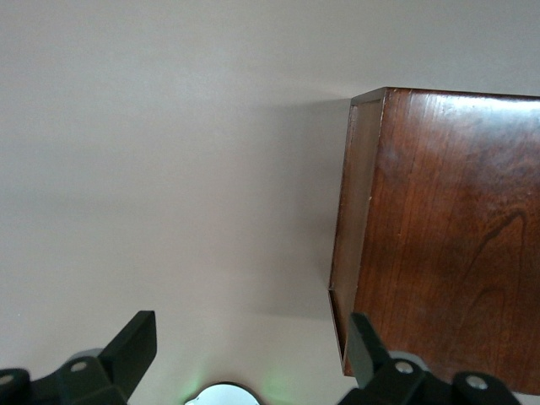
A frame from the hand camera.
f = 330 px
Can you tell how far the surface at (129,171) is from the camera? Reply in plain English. Somewhere near 22.9 inches.
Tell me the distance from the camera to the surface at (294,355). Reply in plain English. Around 25.9 inches.
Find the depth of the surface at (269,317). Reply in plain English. That's 25.2 inches.
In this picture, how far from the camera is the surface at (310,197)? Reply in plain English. Maybe 22.5 inches.
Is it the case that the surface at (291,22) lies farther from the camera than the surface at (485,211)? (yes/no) yes
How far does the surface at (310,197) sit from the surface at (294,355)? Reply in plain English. I get 13.0 inches.
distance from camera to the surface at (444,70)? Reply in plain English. The surface at (444,70) sits about 19.8 inches away.
